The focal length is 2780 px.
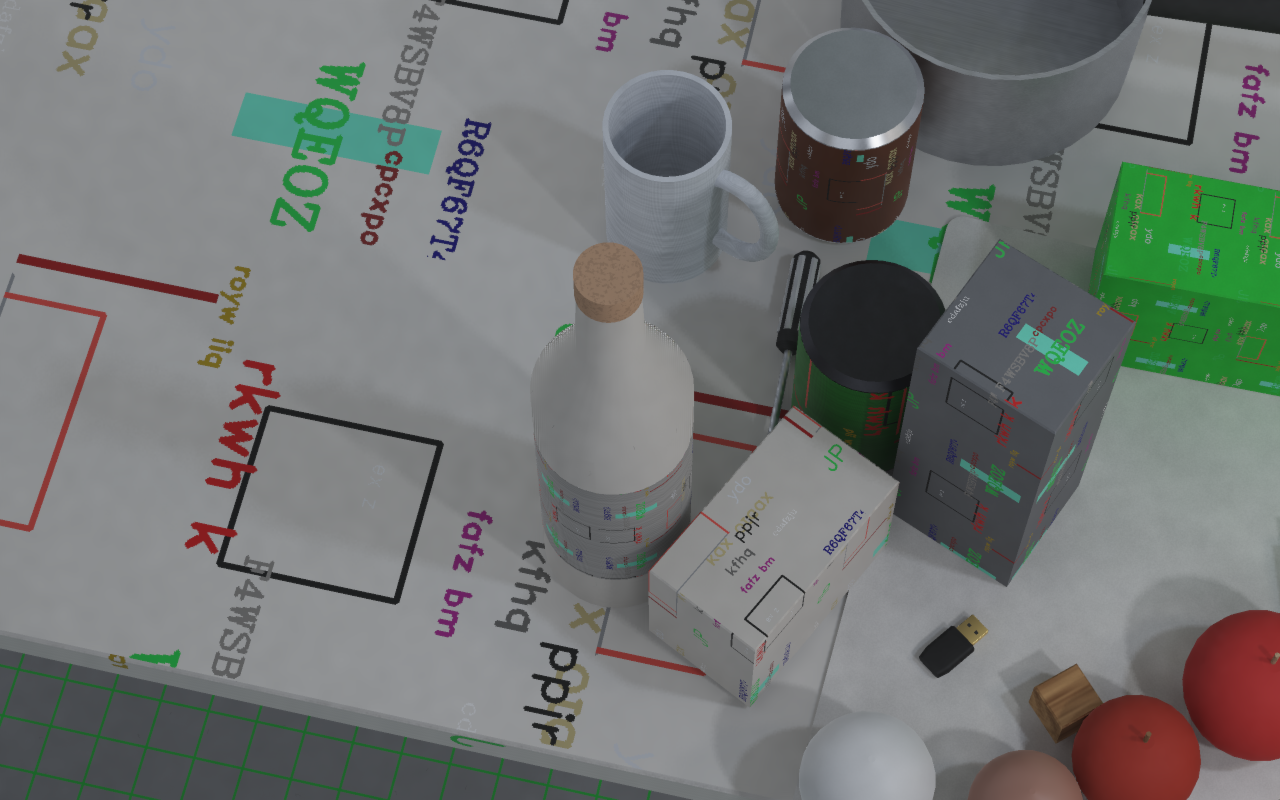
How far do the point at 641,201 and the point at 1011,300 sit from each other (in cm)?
23.3

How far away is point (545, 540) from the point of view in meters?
1.426

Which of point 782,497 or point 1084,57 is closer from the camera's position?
point 782,497

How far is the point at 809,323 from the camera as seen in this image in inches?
54.31

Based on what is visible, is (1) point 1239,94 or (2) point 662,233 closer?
(2) point 662,233

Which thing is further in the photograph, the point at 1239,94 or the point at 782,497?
the point at 1239,94

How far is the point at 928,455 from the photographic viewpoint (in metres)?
1.368

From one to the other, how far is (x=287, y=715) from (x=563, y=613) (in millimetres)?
978

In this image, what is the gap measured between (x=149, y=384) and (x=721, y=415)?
1.009 feet

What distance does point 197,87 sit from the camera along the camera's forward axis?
157.0 centimetres

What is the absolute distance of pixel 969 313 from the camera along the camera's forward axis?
4.224 ft

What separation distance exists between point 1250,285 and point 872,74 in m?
0.222

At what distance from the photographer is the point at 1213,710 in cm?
135.5

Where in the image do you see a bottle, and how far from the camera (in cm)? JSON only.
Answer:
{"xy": [611, 435], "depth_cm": 125.6}

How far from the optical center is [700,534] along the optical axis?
1360mm

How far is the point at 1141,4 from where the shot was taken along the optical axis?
1.528m

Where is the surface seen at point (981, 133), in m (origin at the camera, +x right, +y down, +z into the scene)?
(0.186, -0.145, 1.512)

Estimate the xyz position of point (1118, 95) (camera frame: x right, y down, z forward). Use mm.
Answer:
(269, -171, 1561)
